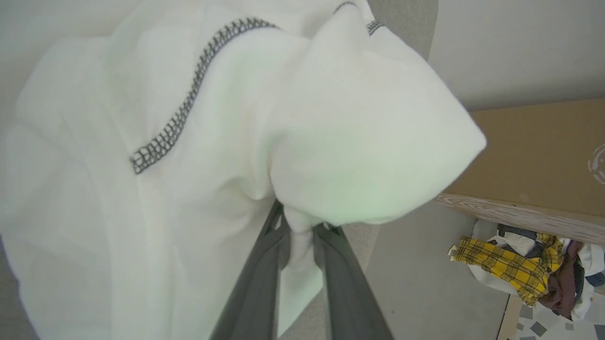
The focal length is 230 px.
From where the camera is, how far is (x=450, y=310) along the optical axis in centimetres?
106.6

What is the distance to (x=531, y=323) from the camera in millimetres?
1440

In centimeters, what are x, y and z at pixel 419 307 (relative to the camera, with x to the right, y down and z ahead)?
(47.1, 48.3, 93.6)

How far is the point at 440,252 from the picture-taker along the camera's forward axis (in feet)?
3.233

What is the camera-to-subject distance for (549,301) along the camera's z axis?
0.827 metres

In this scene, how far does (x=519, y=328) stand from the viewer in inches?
58.03

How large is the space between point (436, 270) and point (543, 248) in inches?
15.07

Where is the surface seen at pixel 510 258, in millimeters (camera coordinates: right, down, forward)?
(799, 269, 872)

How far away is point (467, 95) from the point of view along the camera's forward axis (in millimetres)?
683

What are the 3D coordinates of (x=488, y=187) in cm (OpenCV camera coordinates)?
(44.8, -0.4, 55.4)

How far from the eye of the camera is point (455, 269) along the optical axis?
1064mm

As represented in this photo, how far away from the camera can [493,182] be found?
21.48 inches

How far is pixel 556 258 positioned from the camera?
80.4 centimetres
